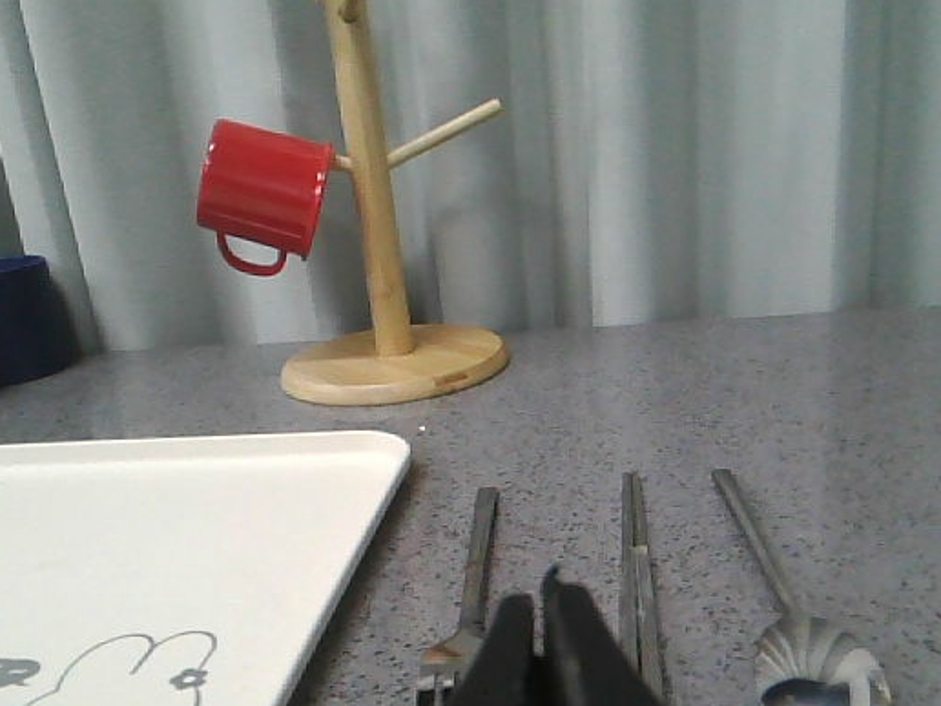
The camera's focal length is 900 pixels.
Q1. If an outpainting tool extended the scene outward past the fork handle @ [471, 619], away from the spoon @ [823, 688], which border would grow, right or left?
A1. Left

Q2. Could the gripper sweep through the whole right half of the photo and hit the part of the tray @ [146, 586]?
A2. No

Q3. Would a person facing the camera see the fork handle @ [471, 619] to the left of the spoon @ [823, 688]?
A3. No

